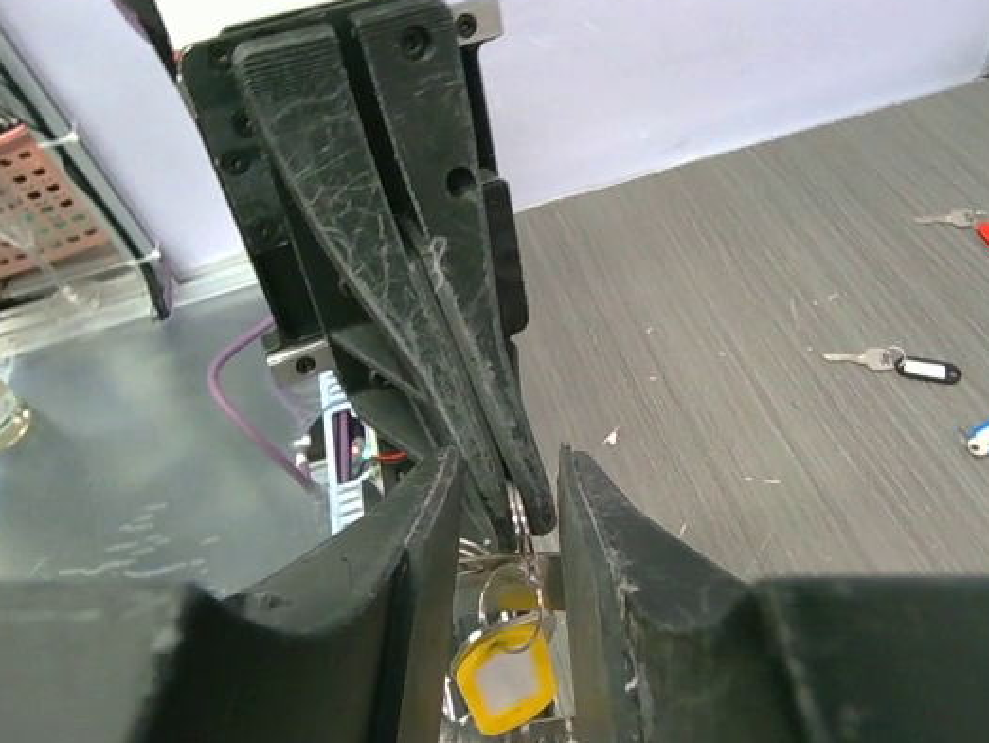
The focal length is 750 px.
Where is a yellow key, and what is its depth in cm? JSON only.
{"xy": [504, 683], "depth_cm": 17.3}
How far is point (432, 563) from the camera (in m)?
0.10
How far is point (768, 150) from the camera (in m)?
0.81
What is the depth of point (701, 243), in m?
0.73
